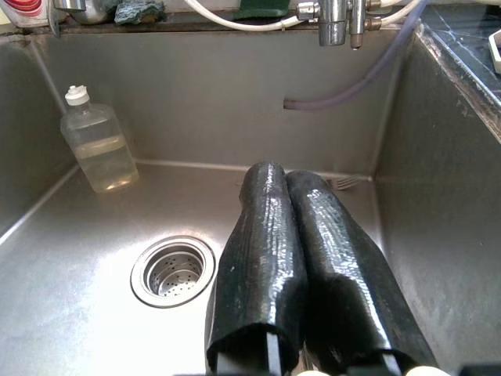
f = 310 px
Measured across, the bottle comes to 80 millimetres.
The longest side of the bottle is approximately 168 millimetres.
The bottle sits 468 millimetres from the camera.
